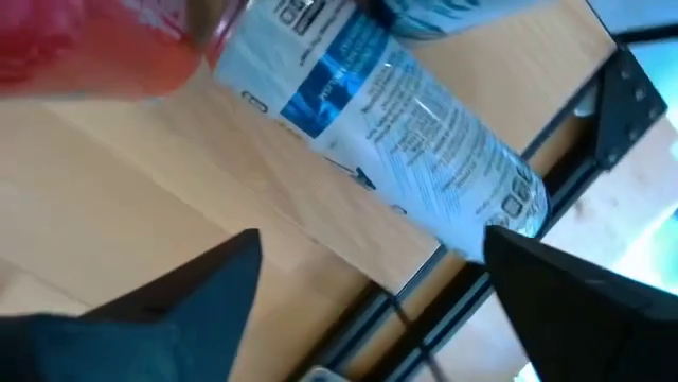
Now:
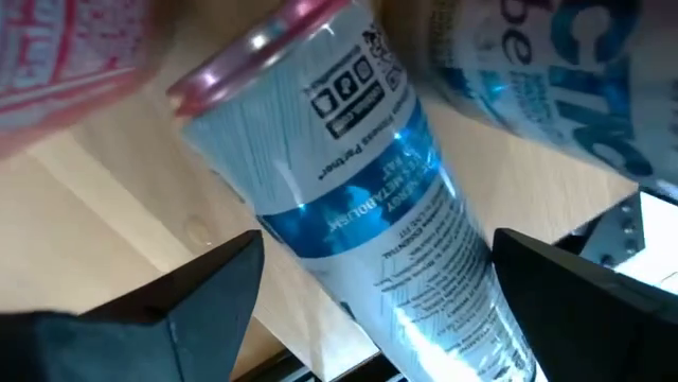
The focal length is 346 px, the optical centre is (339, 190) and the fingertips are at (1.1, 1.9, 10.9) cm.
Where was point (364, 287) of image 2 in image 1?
[361, 144]
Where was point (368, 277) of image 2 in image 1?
[359, 133]
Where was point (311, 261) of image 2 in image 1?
[321, 137]
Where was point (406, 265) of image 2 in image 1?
[382, 115]
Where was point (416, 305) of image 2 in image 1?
[404, 148]
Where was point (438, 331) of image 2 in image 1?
[430, 168]
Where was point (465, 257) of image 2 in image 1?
[429, 103]
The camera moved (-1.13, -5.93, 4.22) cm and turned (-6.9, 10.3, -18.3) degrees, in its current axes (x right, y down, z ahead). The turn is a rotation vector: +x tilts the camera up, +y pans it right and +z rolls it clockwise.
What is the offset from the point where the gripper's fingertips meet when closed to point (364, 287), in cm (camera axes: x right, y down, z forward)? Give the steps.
Match in image 1: (361, 144)
Lens distortion: small
Without the rotation = (361, 144) rotated by (6.9, -10.3, 18.3) degrees = (320, 101)
Disparity in y = 101 - 287 = -186 px
Pixels from centre = 101 - 190 = -89 px
Depth = (focal length · move down - pixels from centre · move ahead) / disparity = (346 · (-5.93) - (-89) · 4.22) / (-186) = (-2051.78 - (-375.58)) / (-186) = -1676.2 / (-186) = 9.0 cm
Right of the camera = (x - centre x) · depth / focal length = (364 - 339) · 9.0 / 346 = 0.7 cm
Down from the camera = (y - centre y) · depth / focal length = (287 - 190) · 9.0 / 346 = 2.5 cm
Offset = (right, down, depth) - fingertips = (0.7, 2.5, 9.0) - (1.1, 1.9, 10.9) = (-0.4, 0.6, -1.9) cm
Between the fingers? yes
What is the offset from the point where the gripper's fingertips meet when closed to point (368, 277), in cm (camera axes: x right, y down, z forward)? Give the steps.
Match in image 1: (359, 133)
Lens distortion: small
Without the rotation = (359, 133) rotated by (6.9, -10.3, 18.3) degrees = (321, 89)
Disparity in y = 89 - 277 = -188 px
Pixels from centre = 89 - 190 = -101 px
Depth = (focal length · move down - pixels from centre · move ahead) / disparity = (346 · (-5.93) - (-101) · 4.22) / (-188) = (-2051.78 - (-426.22)) / (-188) = -1625.56 / (-188) = 8.6 cm
Right of the camera = (x - centre x) · depth / focal length = (368 - 339) · 8.6 / 346 = 0.7 cm
Down from the camera = (y - centre y) · depth / focal length = (277 - 190) · 8.6 / 346 = 2.2 cm
Offset = (right, down, depth) - fingertips = (0.7, 2.2, 8.6) - (1.1, 1.9, 10.9) = (-0.4, 0.3, -2.3) cm
Between the fingers? yes
